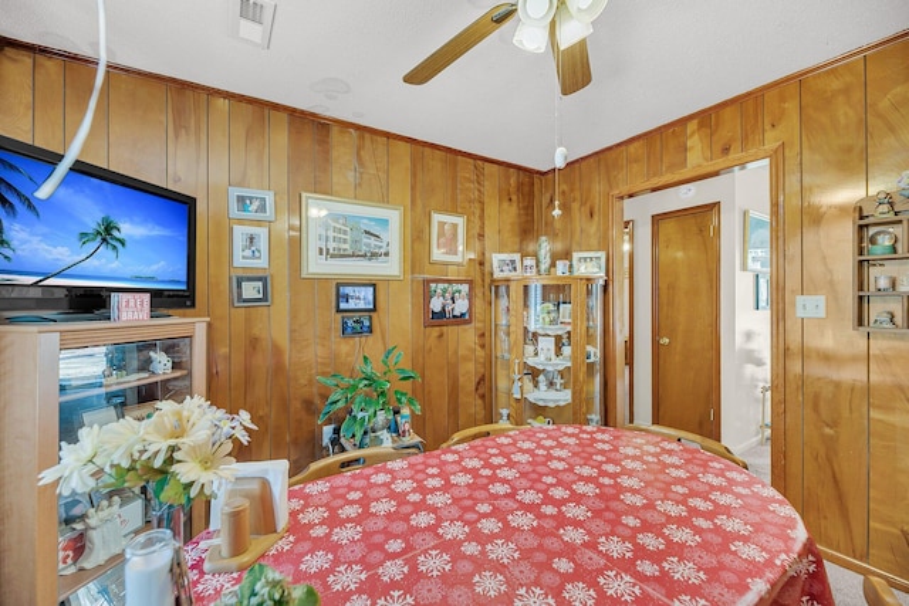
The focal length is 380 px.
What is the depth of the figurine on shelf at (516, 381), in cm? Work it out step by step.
Edges: (516, 358), (516, 399)
True span ≈ 31.5 cm
Span in pixels = 399 − 358 = 41 px
Depth = focal length × true span / span in pixels = 380 × 31.5 / 41 = 292.0 cm
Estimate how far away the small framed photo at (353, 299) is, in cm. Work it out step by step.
Edges: (335, 297), (376, 297)
True span ≈ 27.1 cm
Span in pixels = 376 − 335 = 41 px
Depth = focal length × true span / span in pixels = 380 × 27.1 / 41 = 251.2 cm
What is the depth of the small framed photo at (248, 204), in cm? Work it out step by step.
Edges: (228, 203), (274, 203)
True span ≈ 26.6 cm
Span in pixels = 274 − 228 = 46 px
Depth = focal length × true span / span in pixels = 380 × 26.6 / 46 = 219.7 cm
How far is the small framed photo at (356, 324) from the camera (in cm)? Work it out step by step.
Edges: (340, 325), (372, 325)
True span ≈ 21.2 cm
Span in pixels = 372 − 340 = 32 px
Depth = focal length × true span / span in pixels = 380 × 21.2 / 32 = 251.8 cm
